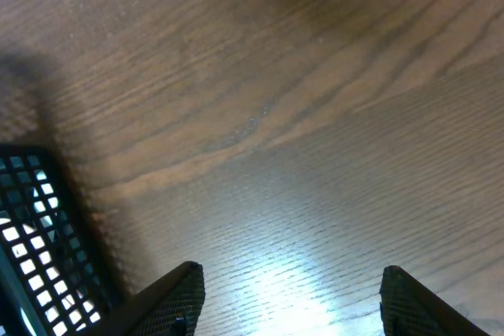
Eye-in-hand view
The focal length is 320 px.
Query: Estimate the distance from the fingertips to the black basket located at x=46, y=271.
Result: 21.7 centimeters
